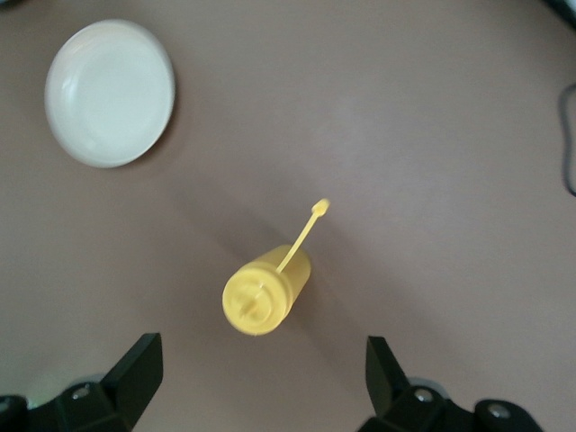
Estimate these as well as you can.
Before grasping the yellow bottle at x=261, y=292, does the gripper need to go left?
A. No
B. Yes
B
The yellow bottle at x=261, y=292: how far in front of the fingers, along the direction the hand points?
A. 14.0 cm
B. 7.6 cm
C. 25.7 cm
A
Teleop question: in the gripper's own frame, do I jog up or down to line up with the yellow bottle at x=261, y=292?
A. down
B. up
A
